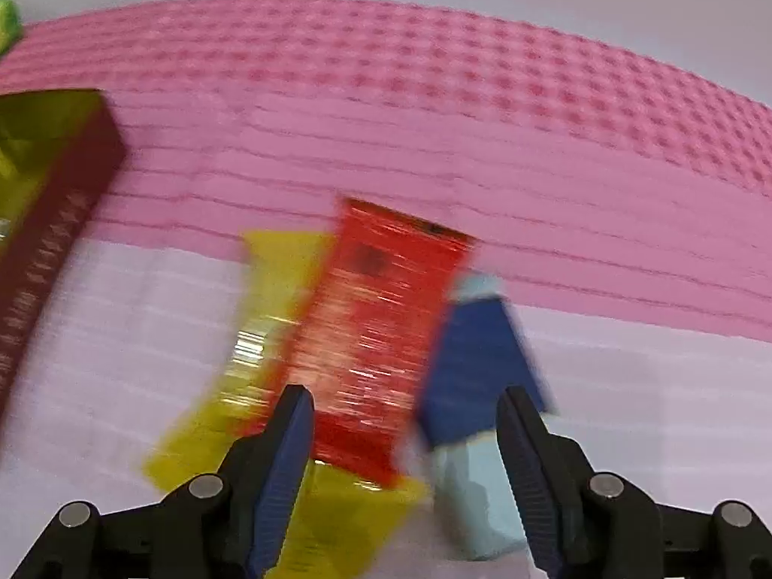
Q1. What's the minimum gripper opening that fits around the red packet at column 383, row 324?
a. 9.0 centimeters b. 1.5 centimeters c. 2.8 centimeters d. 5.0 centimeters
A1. d. 5.0 centimeters

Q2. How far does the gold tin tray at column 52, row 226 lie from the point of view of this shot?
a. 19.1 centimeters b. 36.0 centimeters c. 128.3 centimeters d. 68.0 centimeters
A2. a. 19.1 centimeters

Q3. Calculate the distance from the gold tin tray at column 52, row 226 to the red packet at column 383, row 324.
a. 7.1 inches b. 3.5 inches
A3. a. 7.1 inches

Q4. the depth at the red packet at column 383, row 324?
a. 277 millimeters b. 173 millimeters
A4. b. 173 millimeters

